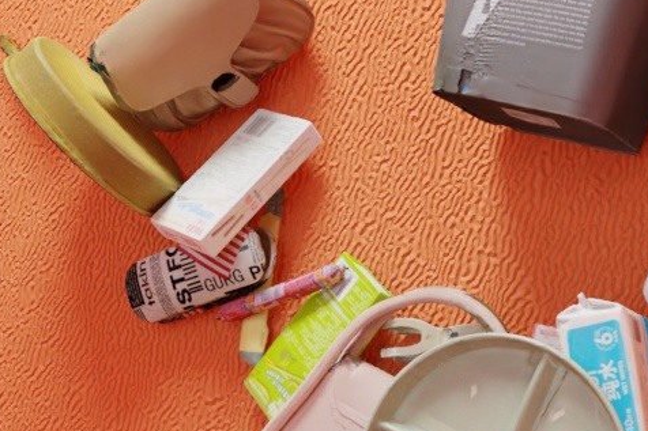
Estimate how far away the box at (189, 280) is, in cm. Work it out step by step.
Edge pixels: (127, 299), (272, 248)
Physical size across the line of sight: about 14.7 cm
Size in the image = sqrt((272 - 127)^2 + (299 - 248)^2) = 154 px
Focal length: about 1250 px
Distance = focal length * physical size / size in the image = 1250 * 14.7 / 154 = 119.3 cm
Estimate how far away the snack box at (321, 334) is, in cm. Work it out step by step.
Edge pixels: (369, 271), (251, 396)
Physical size across the line of sight: about 15.5 cm
Size in the image = sqrt((369 - 251)^2 + (396 - 271)^2) = 172 px
Distance = focal length * physical size / size in the image = 1250 * 15.5 / 172 = 112.6 cm
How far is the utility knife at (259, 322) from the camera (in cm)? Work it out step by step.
Edge pixels: (270, 198), (250, 366)
Physical size across the line of sight: about 16.0 cm
Size in the image = sqrt((270 - 250)^2 + (366 - 198)^2) = 169 px
Distance = focal length * physical size / size in the image = 1250 * 16.0 / 169 = 118.3 cm
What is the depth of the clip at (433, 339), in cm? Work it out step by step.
Edge pixels: (383, 324), (487, 332)
Physical size across the line of sight: about 9.1 cm
Size in the image = sqrt((487 - 383)^2 + (332 - 324)^2) = 104 px
Distance = focal length * physical size / size in the image = 1250 * 9.1 / 104 = 109.4 cm
